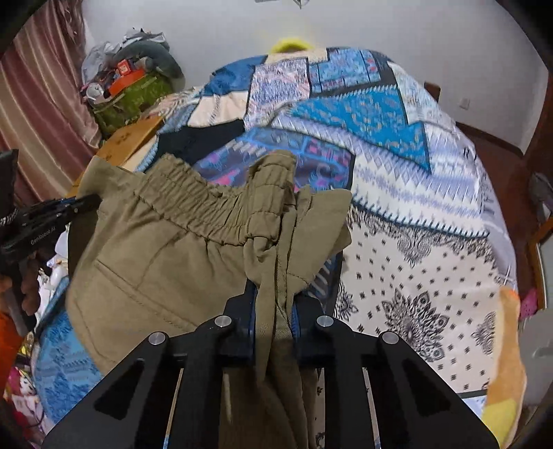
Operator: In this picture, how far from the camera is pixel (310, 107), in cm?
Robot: Maybe 30.7 centimetres.
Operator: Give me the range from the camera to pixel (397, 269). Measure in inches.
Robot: 8.7 inches or so.
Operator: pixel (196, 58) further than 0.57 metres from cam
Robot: yes
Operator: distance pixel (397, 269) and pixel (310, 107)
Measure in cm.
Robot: ~27.7 centimetres
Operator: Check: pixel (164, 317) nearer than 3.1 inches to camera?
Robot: no
